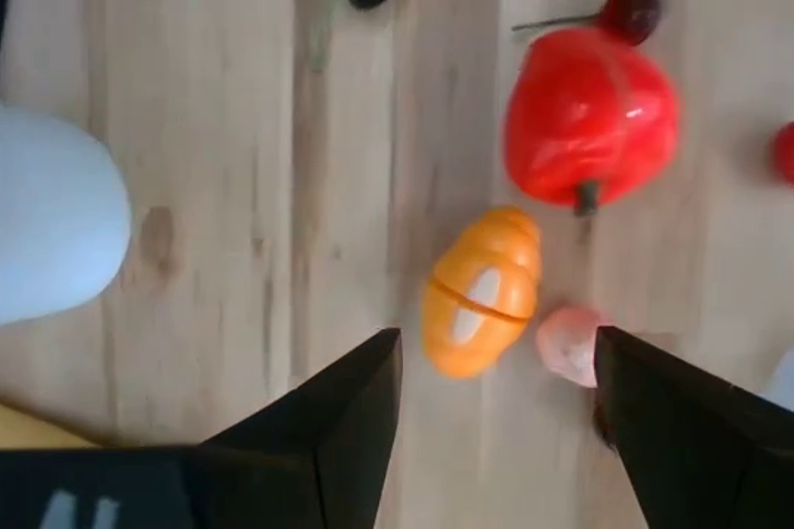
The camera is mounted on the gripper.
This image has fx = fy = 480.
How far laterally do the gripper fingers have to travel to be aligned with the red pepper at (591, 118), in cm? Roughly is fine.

About 3 cm to the right.

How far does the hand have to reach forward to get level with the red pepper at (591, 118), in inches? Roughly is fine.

The red pepper at (591, 118): 2 in.

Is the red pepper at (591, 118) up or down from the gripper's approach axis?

You'd move up.

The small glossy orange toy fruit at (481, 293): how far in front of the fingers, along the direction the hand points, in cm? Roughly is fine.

6 cm from the fingertips.

